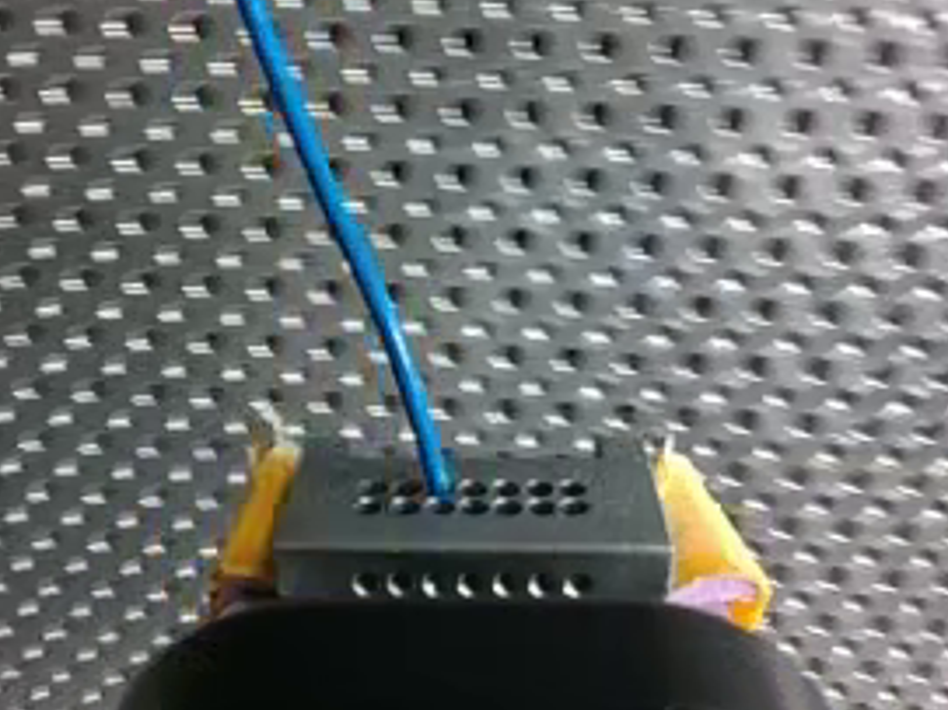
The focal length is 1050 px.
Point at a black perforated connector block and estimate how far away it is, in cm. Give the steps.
Pixel: (543, 529)
Edge pixels: (281, 522), (662, 522)
Size in the image = 662 − 281 = 381 px
Actual size ≈ 3.9 cm
Depth = focal length × actual size ÷ size in the image = 1050 × 3.9 ÷ 381 = 10.7 cm
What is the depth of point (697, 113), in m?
0.31
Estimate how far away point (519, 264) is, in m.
0.33
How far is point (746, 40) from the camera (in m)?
0.31
